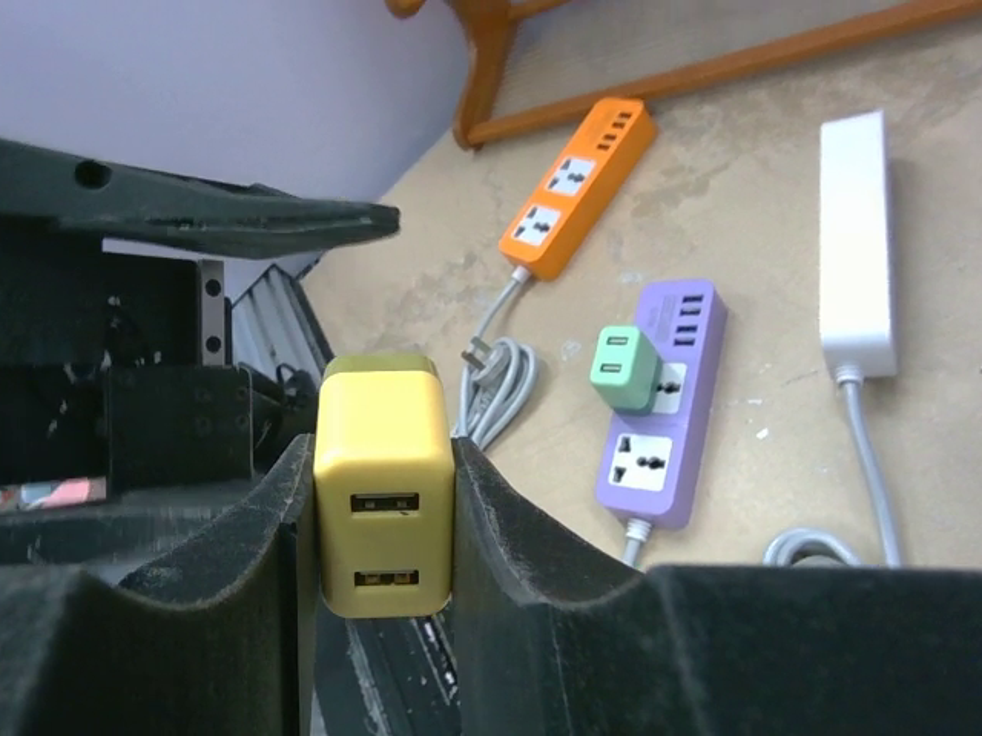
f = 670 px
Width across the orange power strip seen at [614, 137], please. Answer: 2 inches
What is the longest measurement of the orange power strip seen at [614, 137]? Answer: 6 inches
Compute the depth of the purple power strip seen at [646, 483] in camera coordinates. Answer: 16 inches
